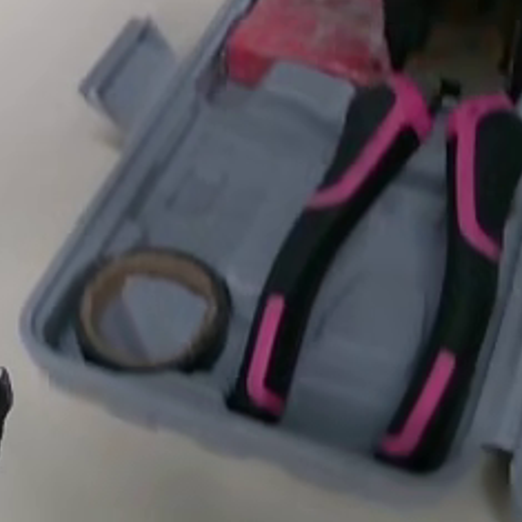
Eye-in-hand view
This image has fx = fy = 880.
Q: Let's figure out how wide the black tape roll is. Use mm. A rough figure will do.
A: 41 mm.
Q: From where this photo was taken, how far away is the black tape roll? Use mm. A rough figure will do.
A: 244 mm.
